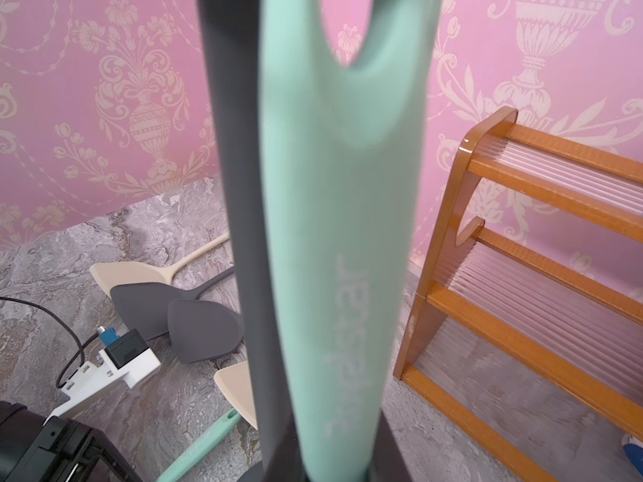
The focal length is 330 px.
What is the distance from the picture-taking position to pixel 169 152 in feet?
2.460

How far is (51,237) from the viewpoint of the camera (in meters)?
0.593

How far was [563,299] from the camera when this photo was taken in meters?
0.334

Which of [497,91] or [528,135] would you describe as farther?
[497,91]

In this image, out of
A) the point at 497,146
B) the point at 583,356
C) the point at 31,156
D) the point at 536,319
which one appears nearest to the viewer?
the point at 497,146

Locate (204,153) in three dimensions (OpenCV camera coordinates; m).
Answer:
(-0.286, -0.203, 0.810)

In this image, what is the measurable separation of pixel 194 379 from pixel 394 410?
9.68 inches

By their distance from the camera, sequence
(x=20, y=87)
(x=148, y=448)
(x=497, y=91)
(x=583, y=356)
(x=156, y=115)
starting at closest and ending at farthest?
(x=583, y=356) → (x=148, y=448) → (x=497, y=91) → (x=20, y=87) → (x=156, y=115)

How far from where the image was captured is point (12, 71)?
0.518 m

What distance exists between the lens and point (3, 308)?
484 millimetres

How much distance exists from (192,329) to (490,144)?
39.1 centimetres

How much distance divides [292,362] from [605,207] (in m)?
0.235

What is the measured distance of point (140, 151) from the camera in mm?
705

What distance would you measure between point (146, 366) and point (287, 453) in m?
0.322

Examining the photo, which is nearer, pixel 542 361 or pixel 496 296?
pixel 542 361

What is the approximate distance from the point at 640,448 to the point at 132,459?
0.521m

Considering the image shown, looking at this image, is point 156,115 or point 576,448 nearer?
point 576,448

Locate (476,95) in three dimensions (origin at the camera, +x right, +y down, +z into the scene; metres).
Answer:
(0.199, -0.175, 0.408)

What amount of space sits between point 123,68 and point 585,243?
0.785 m

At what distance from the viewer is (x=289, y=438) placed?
7.6 cm

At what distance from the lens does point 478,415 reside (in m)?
0.396

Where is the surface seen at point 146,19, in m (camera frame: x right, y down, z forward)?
(-0.322, -0.383, 0.600)

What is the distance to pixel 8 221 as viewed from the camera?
608mm
